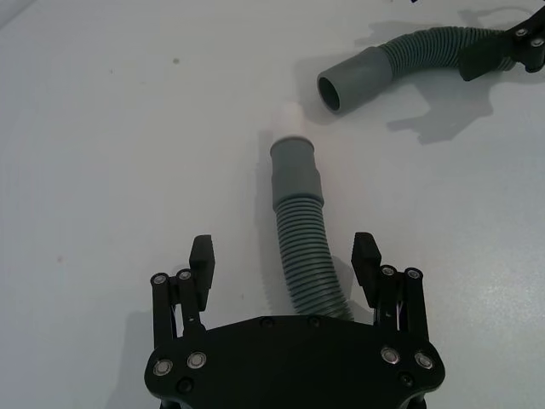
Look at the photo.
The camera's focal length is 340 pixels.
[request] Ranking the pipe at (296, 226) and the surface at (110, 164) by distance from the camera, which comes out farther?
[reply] the surface at (110, 164)
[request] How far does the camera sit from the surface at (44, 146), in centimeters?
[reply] ~17.4 cm
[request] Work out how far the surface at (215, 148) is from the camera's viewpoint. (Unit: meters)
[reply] ~0.184 m
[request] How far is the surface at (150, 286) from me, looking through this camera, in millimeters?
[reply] ~142 mm
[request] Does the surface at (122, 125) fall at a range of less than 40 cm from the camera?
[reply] yes
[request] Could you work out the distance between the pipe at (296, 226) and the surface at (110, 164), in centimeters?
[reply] ~10.3 cm
